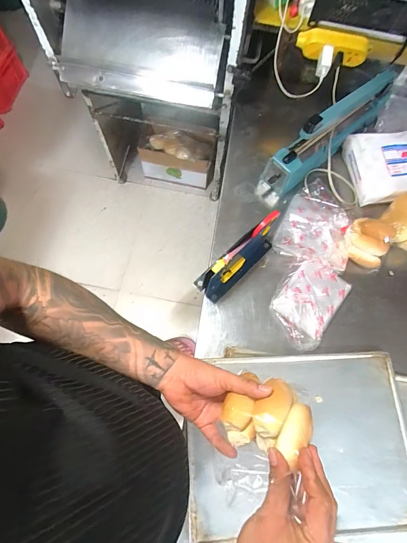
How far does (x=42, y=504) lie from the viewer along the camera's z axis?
9.01 inches

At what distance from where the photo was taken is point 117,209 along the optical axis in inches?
61.76

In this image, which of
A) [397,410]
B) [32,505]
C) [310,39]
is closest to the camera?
[32,505]

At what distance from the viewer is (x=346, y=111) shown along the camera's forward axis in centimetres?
68.4

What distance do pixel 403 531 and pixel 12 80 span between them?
88.18 inches

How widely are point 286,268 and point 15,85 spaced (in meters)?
1.77

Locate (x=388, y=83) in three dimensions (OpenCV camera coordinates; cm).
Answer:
(45.6, -46.4, 75.9)

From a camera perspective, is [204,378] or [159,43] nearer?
[204,378]

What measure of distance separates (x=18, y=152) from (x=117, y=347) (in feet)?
5.39

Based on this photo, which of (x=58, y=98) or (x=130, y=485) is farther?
(x=58, y=98)

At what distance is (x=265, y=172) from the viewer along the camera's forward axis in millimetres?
782

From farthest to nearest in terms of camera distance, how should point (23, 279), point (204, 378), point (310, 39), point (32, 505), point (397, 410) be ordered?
1. point (310, 39)
2. point (397, 410)
3. point (204, 378)
4. point (23, 279)
5. point (32, 505)

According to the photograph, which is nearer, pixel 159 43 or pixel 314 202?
pixel 314 202

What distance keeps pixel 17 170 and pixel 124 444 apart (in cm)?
170.3

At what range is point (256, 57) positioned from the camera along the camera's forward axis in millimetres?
858

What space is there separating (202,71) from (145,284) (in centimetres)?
90.1

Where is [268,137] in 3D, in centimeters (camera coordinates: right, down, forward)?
(17.8, -36.9, 84.5)

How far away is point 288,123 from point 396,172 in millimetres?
303

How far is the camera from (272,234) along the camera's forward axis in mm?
759

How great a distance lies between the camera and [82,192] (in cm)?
159.1

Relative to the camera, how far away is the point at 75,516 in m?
0.24

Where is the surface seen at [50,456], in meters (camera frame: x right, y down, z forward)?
(-0.126, 0.152, 0.253)

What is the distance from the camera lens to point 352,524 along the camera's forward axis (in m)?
0.57
